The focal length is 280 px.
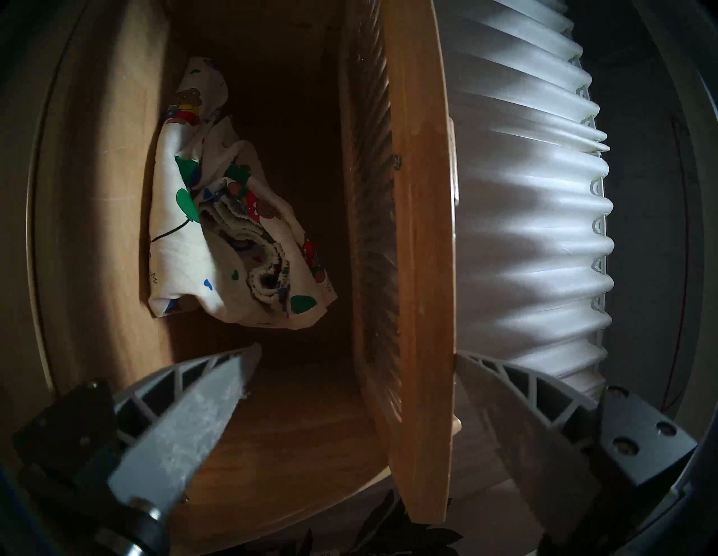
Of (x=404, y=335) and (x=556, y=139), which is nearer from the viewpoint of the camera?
(x=404, y=335)

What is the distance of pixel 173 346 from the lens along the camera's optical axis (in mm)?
193

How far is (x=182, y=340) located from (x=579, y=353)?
1.990 metres

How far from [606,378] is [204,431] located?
2265mm

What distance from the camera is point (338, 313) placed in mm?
346

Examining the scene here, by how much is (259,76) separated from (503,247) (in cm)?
126.8

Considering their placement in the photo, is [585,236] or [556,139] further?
[585,236]

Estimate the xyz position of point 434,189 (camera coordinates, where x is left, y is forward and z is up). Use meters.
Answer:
(-0.029, 0.098, 0.032)

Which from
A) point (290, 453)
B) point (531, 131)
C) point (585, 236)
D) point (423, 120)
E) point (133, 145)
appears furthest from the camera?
point (585, 236)

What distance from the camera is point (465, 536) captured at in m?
1.051

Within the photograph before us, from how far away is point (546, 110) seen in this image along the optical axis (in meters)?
1.246

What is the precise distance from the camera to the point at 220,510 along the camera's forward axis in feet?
0.448

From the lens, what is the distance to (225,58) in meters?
0.241

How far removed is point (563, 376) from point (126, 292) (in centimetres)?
196.3

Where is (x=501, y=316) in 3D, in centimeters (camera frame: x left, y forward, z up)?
(-71.6, 128.8, -20.3)

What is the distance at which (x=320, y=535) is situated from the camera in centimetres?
104.6

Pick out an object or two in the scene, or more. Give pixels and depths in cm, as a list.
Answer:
- door [419,271]: 10.4 cm

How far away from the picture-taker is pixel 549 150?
1.270 m
